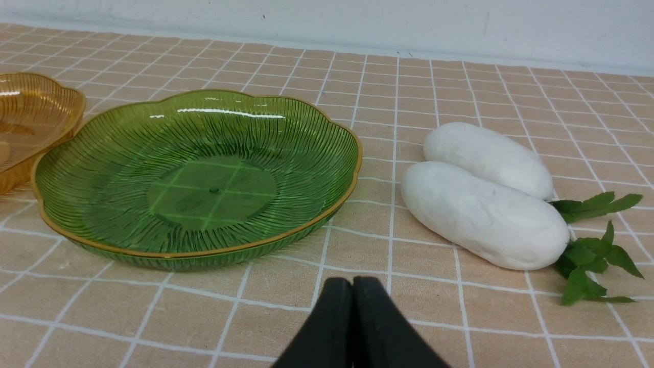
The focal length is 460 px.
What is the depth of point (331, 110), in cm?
55.7
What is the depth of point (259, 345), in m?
0.277
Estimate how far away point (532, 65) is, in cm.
72.9
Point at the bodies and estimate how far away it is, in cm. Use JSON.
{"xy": [481, 214], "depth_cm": 33.1}
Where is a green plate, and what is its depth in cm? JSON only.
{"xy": [101, 246], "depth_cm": 28.6}
